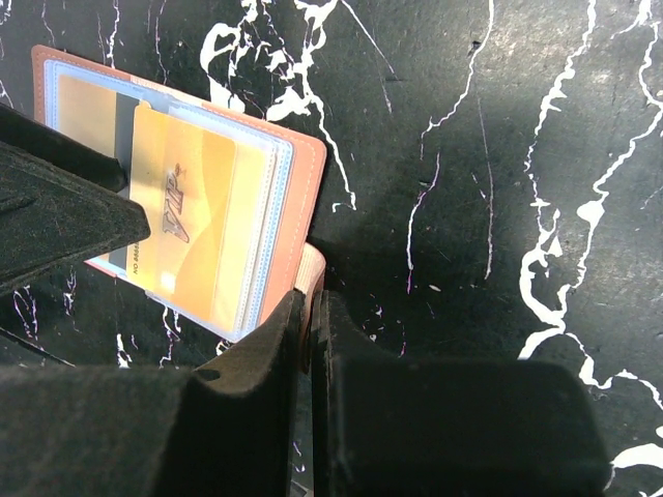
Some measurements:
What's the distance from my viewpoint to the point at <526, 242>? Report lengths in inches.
about 5.4 in
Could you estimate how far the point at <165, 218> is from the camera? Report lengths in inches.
about 7.1 in
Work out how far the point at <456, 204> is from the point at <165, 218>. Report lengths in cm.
about 12.4 cm
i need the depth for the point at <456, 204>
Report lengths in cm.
about 14.3 cm
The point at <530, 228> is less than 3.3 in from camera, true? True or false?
false
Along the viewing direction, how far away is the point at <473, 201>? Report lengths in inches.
about 5.5 in
